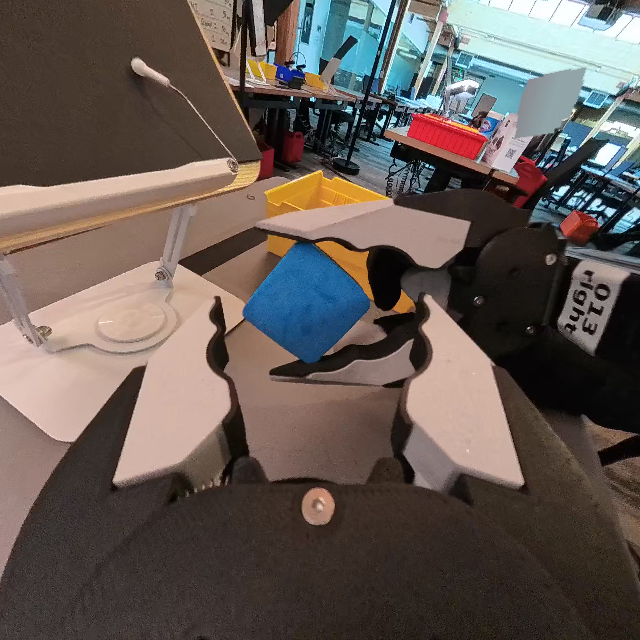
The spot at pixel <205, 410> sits 2.8 in from the camera.
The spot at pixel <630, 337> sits 4.0 in from the camera.
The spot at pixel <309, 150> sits 154.4 in from the camera.
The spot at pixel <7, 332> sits 10.4 in from the camera.
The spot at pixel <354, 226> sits 4.8 in from the camera.
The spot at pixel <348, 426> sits 11.1 in from the camera.
